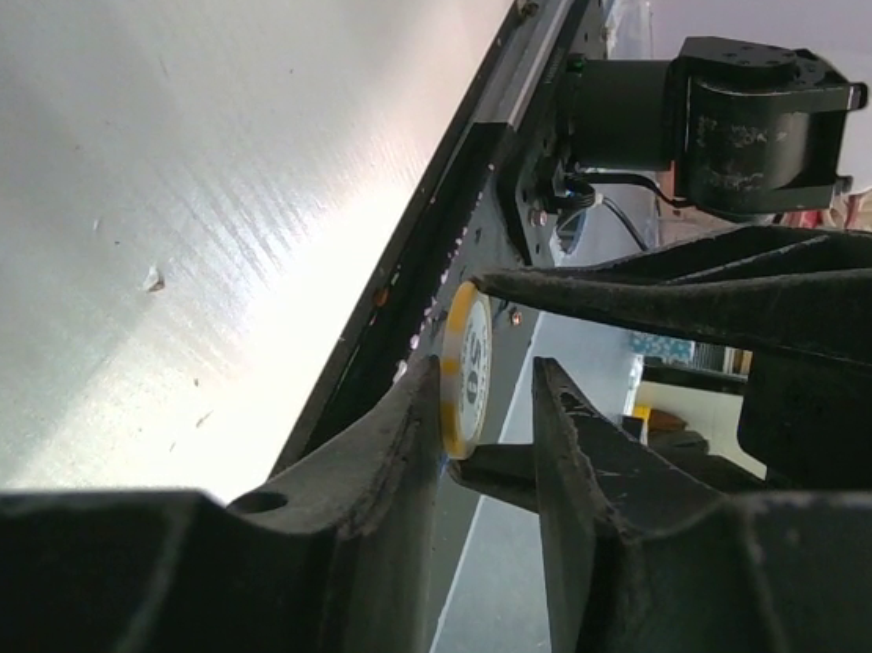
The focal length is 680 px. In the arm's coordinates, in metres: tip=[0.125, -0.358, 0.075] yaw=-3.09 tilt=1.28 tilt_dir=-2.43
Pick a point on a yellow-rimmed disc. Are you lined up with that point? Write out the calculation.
Yellow-rimmed disc: at (464, 349)
Going straight down, the gripper lands at: (486, 369)
Offset right in the image ~ -0.012 m
Offset up in the image ~ 0.009 m
Image right, in the arm's axes = (cos(yaw), sin(yaw)) = (cos(-3.09), sin(-3.09)) = (-0.999, -0.052)
Image up, in the arm's axes = (-sin(yaw), cos(yaw)) = (0.052, -0.999)
Move = offset right * image right + offset up * image up = -0.012 * (-0.999, -0.052) + 0.009 * (0.052, -0.999) = (0.012, -0.008) m
New position = tip + move = (0.125, -0.358) + (0.012, -0.008) = (0.137, -0.366) m
Length of the move = sqrt(0.012**2 + (-0.008)**2) = 0.014 m
Lined up (within 0.02 m)? 0.014 < 0.02, so yes
